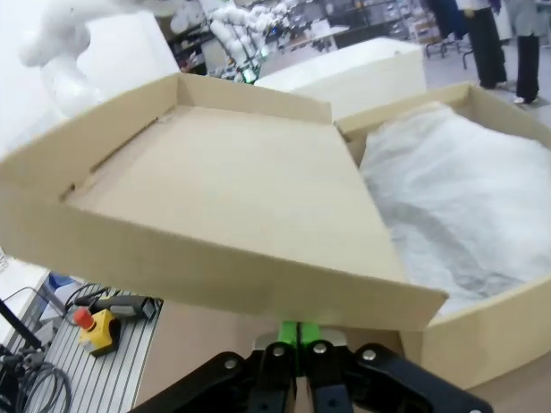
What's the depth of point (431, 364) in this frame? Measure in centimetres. 16.2 centimetres
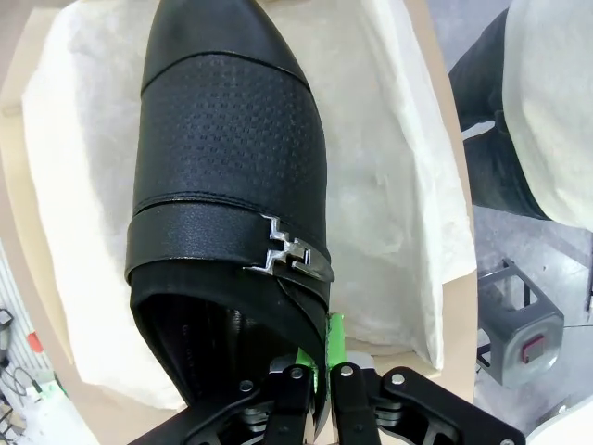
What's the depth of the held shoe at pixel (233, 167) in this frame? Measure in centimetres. 11.1 centimetres
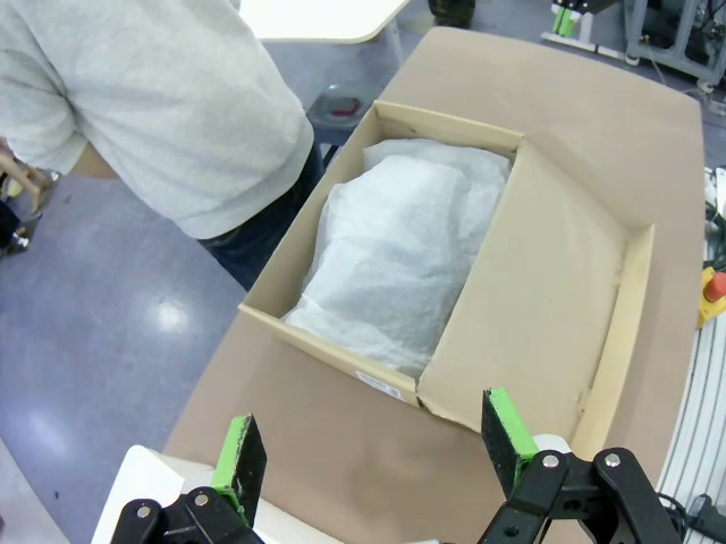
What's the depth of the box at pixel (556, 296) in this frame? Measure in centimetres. 42.3 centimetres
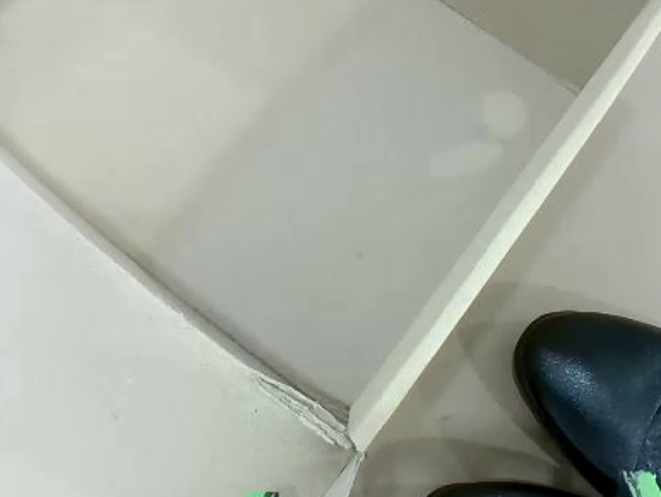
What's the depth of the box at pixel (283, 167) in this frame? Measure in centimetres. 29.8 centimetres
